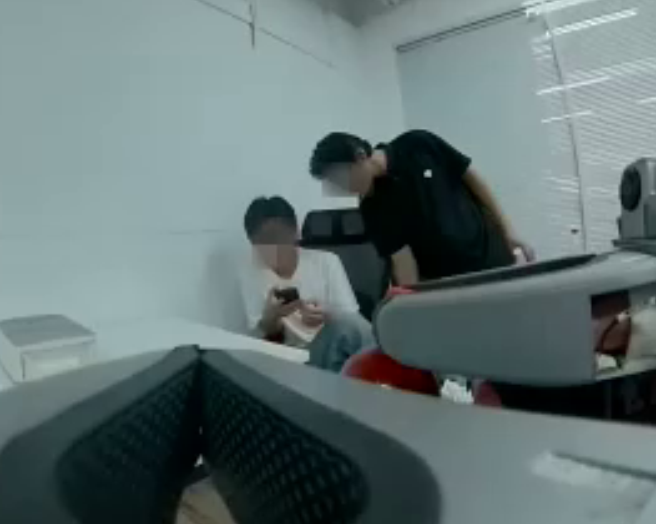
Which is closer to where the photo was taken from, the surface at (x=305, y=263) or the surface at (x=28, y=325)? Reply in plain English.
I'd say the surface at (x=28, y=325).
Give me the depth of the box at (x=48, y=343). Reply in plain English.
Estimated at 0.69 m.
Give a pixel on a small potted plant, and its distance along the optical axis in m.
No small potted plant in view, so I can't say.
